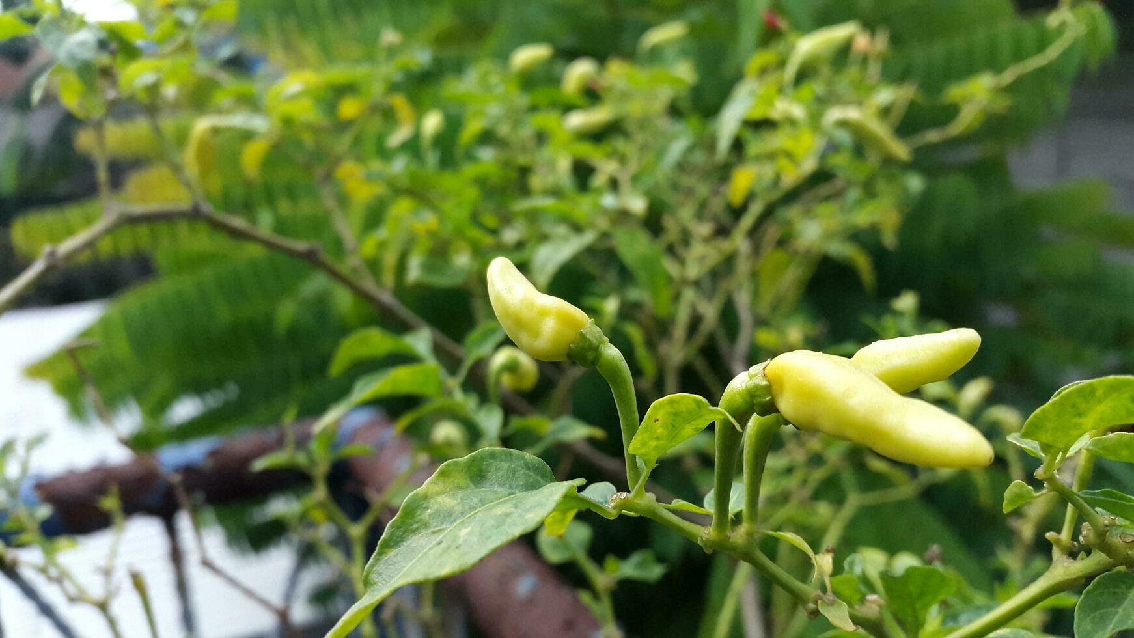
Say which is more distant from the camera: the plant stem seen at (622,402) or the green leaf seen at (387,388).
The green leaf is more distant.

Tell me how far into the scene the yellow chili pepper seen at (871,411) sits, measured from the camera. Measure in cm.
The yellow chili pepper seen at (871,411) sits about 13.6 centimeters away.

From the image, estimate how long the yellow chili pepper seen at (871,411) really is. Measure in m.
Around 0.035 meters long.

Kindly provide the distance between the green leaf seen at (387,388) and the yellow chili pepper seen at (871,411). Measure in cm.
They're about 14.2 centimeters apart.

